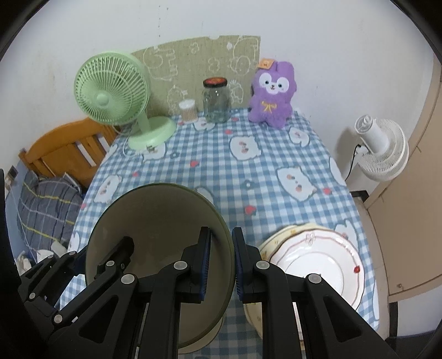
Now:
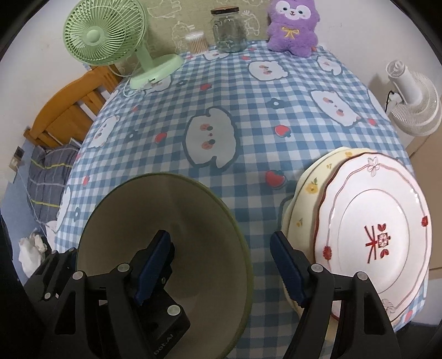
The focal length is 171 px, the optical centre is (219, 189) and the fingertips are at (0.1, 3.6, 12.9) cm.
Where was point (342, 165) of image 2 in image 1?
[285, 241]
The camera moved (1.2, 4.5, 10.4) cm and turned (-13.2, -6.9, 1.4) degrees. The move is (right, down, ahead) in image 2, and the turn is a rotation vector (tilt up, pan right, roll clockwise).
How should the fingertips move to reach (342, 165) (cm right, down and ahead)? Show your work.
Match in image 1: (285, 241)
Lens distortion: too large to triangulate
Depth ~ 12.8 cm
Right of the camera ~ 11.4 cm
Down from the camera ~ -2.3 cm
Offset = (right, down, depth) - fingertips = (11.4, -2.3, 12.8) - (0.1, 3.6, 12.9) = (11.3, -5.9, -0.1) cm
Between the fingers? no
